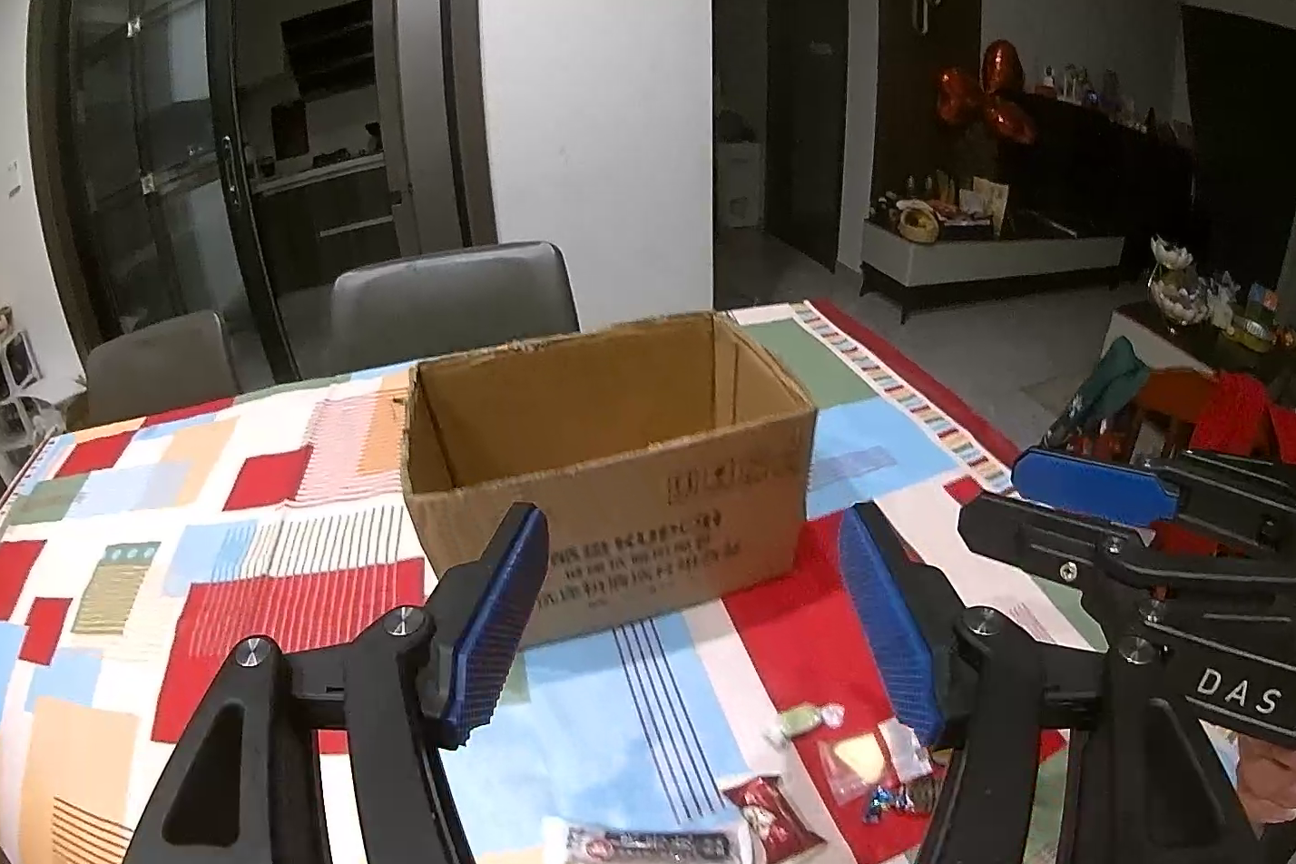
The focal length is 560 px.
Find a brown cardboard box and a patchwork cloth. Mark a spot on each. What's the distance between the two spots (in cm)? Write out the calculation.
Brown cardboard box: pixel (672, 512), depth ~ 30.1 cm
Patchwork cloth: pixel (228, 524), depth ~ 39.2 cm
Difference across the image ~ 45.3 cm
Depth difference = 39.2 - 30.1 = 9.1 cm
Distance = sqrt(difference across the image**2 + depth difference**2) = sqrt(45.3**2 + 9.1**2) = 46.2 cm
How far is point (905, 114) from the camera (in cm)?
231.2
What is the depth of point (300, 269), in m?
2.822
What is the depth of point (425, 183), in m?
1.390
